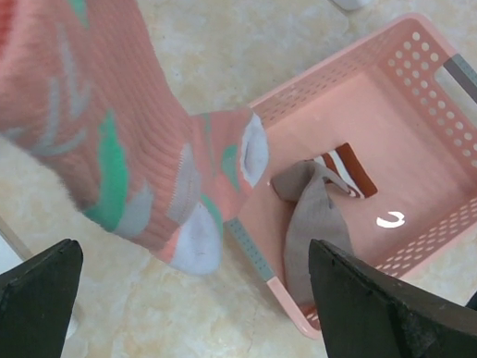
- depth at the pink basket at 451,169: 45.5 centimetres
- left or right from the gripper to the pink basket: right
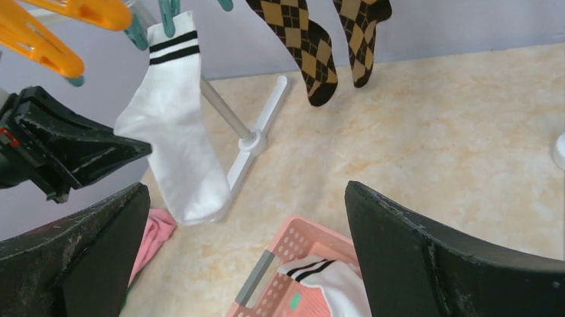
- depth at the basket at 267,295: 46.7 centimetres
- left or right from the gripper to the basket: right
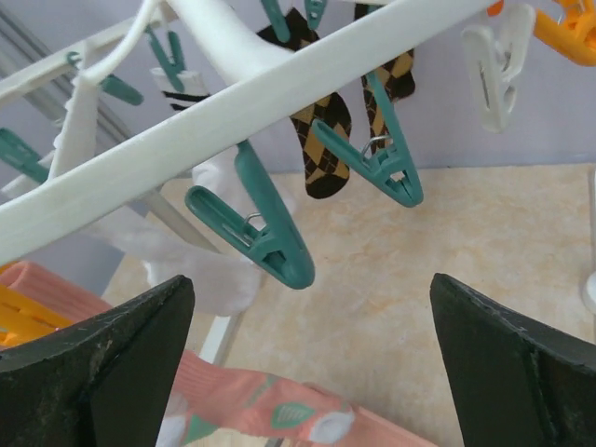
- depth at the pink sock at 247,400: 36.8 centimetres
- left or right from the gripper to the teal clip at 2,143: left
